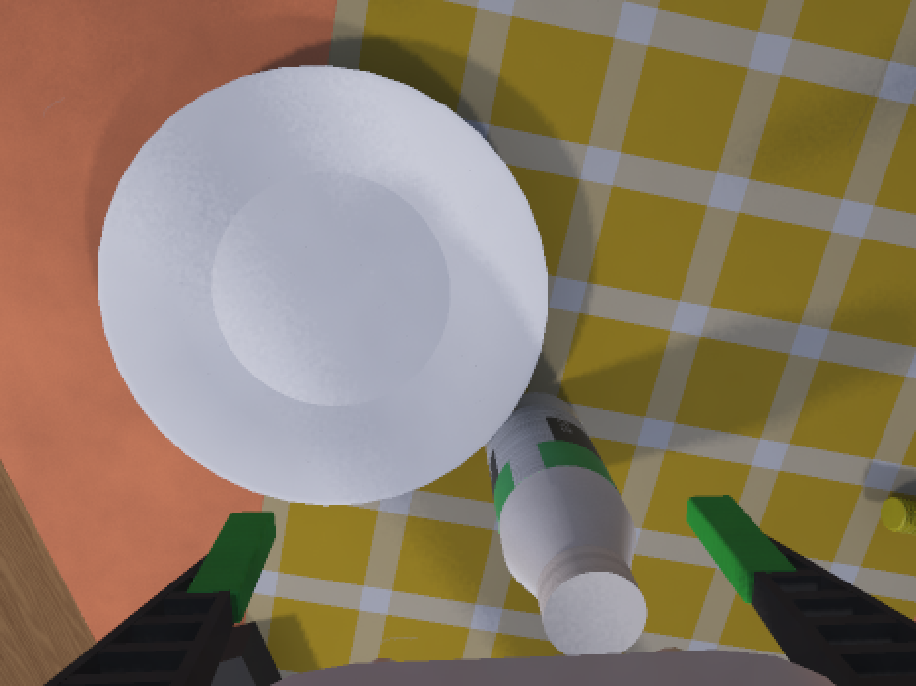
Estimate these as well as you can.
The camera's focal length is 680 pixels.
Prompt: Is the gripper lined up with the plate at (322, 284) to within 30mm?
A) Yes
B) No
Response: B)

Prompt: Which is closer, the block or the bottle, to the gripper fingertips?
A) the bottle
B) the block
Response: A)

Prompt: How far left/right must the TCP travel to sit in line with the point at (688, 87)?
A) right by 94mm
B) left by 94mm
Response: A)

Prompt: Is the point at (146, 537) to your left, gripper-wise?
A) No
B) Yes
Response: B)

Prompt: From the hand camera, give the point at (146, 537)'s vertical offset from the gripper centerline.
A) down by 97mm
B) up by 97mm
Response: A)

